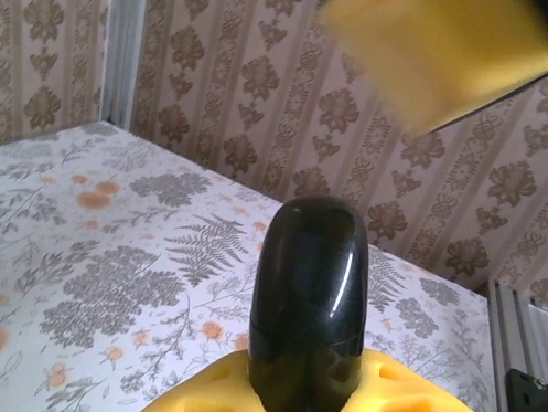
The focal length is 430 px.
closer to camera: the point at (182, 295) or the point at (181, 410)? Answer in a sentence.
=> The point at (181, 410) is closer to the camera.
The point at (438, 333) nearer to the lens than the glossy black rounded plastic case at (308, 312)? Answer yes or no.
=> No.
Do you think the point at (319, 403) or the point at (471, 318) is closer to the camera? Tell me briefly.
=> Looks like the point at (319, 403).
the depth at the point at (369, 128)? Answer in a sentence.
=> It's 66.9 cm away.
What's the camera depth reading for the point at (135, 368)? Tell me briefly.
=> Roughly 36.2 cm.
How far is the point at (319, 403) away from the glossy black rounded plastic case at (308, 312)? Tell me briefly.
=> Estimated: 1.7 cm.
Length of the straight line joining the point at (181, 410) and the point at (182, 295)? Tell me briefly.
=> Somewhere around 40.0 cm.
